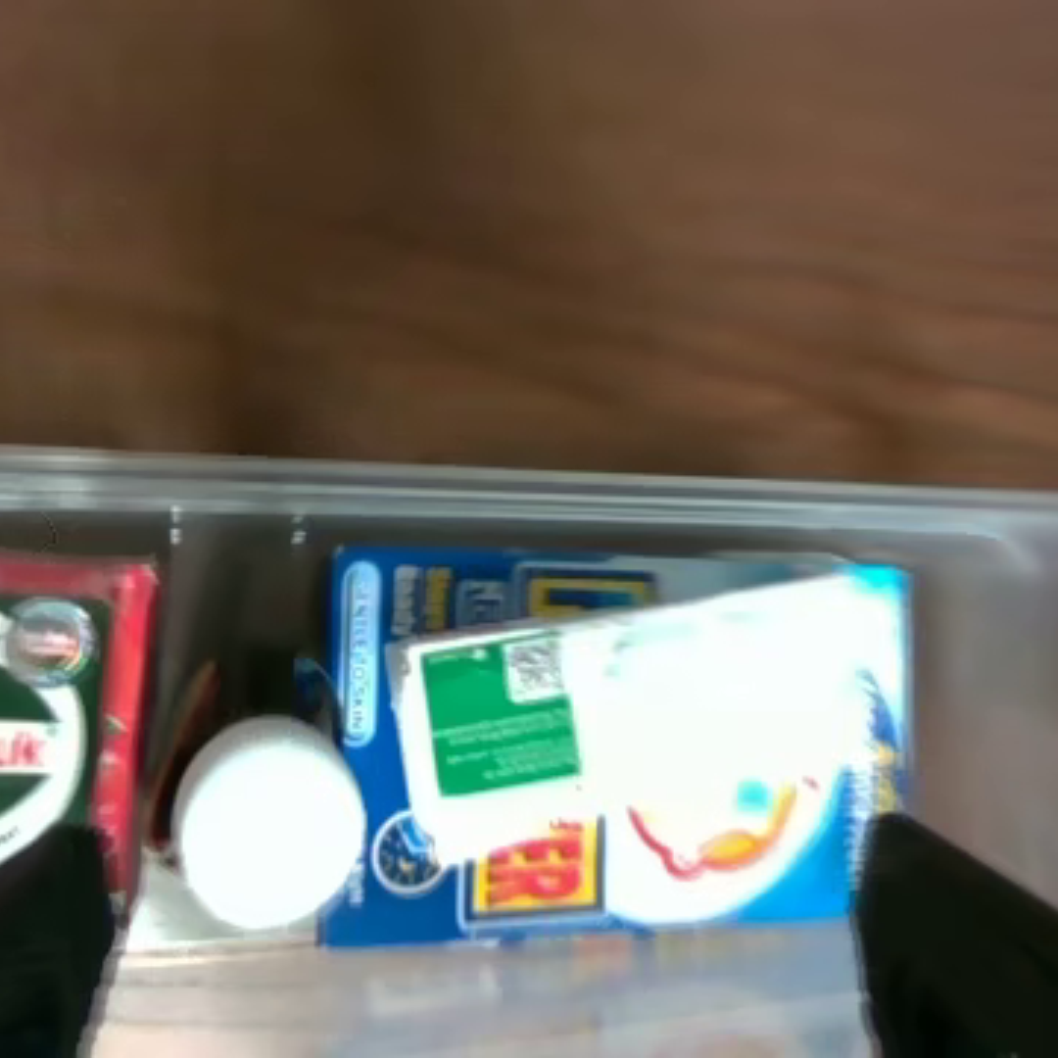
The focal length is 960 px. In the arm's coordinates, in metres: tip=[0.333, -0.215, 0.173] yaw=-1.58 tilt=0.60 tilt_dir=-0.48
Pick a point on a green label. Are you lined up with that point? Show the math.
Green label: at (480, 733)
Spot straight below the gripper: (338, 762)
Offset right in the picture ~ 0.043 m
Offset up in the picture ~ -0.003 m
Picture right, in the arm's axes = (cos(yaw), sin(yaw)) = (cos(-1.58), sin(-1.58)) = (-0.009, -1.000)
Picture up, in the arm's axes = (-sin(yaw), cos(yaw)) = (1.000, -0.009)
Move = offset right * picture right + offset up * picture up = 0.043 * (-0.009, -1.000) + (-0.003) * (1.000, -0.009) = (-0.003, -0.043) m
Target = tip + move = (0.333, -0.215) + (-0.003, -0.043) = (0.330, -0.258) m
Length of the move = sqrt((-0.003)**2 + (-0.043)**2) = 0.043 m
Lined up (within 0.02 m)? 0.043 >= 0.02, so no
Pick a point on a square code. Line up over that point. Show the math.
Square code: at (533, 668)
Spot straight below the gripper: (338, 762)
Offset right in the picture ~ 0.055 m
Offset up in the picture ~ 0.012 m
Picture right, in the arm's axes = (cos(yaw), sin(yaw)) = (cos(-1.58), sin(-1.58)) = (-0.009, -1.000)
Picture up, in the arm's axes = (-sin(yaw), cos(yaw)) = (1.000, -0.009)
Move = offset right * picture right + offset up * picture up = 0.055 * (-0.009, -1.000) + 0.012 * (1.000, -0.009) = (0.012, -0.055) m
Target = tip + move = (0.333, -0.215) + (0.012, -0.055) = (0.345, -0.270) m
Length of the move = sqrt(0.012**2 + (-0.055)**2) = 0.056 m
Lined up to begin with (within 0.02 m)? 0.056 >= 0.02, so no
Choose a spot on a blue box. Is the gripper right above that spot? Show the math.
Blue box: at (371, 636)
Spot straight below the gripper: (338, 762)
Offset right in the picture ~ 0.023 m
Offset up in the picture ~ 0.018 m
Picture right, in the arm's axes = (cos(yaw), sin(yaw)) = (cos(-1.58), sin(-1.58)) = (-0.009, -1.000)
Picture up, in the arm's axes = (-sin(yaw), cos(yaw)) = (1.000, -0.009)
Move = offset right * picture right + offset up * picture up = 0.023 * (-0.009, -1.000) + 0.018 * (1.000, -0.009) = (0.018, -0.023) m
Target = tip + move = (0.333, -0.215) + (0.018, -0.023) = (0.351, -0.238) m
Length of the move = sqrt(0.018**2 + (-0.023)**2) = 0.029 m
Lined up (within 0.02 m)? 0.029 >= 0.02, so no
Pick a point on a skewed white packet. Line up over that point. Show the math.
Skewed white packet: at (695, 706)
Spot straight below the gripper: (338, 762)
Offset right in the picture ~ 0.096 m
Offset up in the picture ~ 0.003 m
Picture right, in the arm's axes = (cos(yaw), sin(yaw)) = (cos(-1.58), sin(-1.58)) = (-0.009, -1.000)
Picture up, in the arm's axes = (-sin(yaw), cos(yaw)) = (1.000, -0.009)
Move = offset right * picture right + offset up * picture up = 0.096 * (-0.009, -1.000) + 0.003 * (1.000, -0.009) = (0.002, -0.096) m
Target = tip + move = (0.333, -0.215) + (0.002, -0.096) = (0.335, -0.311) m
Length of the move = sqrt(0.002**2 + (-0.096)**2) = 0.096 m
Lined up to begin with (within 0.02 m)? 0.096 >= 0.02, so no
